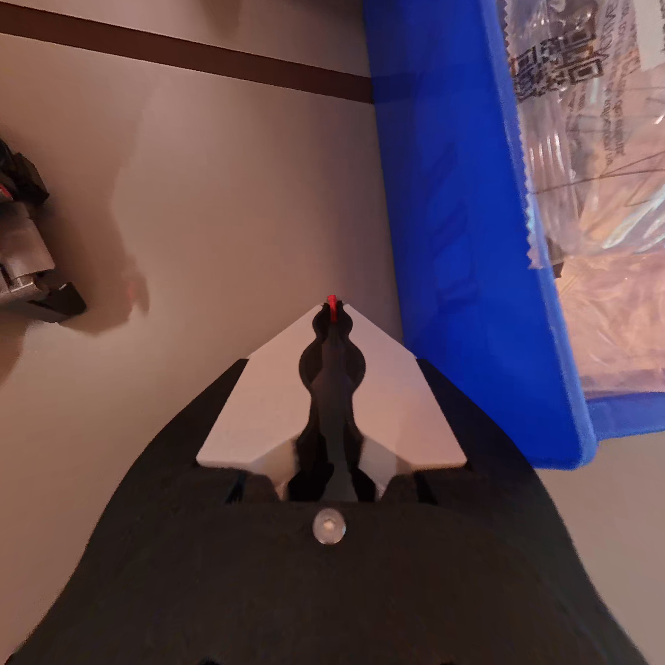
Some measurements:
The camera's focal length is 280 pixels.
Which would the camera see as farther away: the grey table at [223, 201] or the half-built model at [25, 262]? the grey table
Point [133, 540] further away than point [633, 180]? no
For the blue bin at [449, 252] and point [569, 346], how much farther from the camera is the first? approx. 42 mm
Work out how far point [605, 230] is from the camera's viewpoint. approx. 121 mm
How distant is the grey table at [223, 201] from the blue bin at [449, 252]? approx. 126 mm
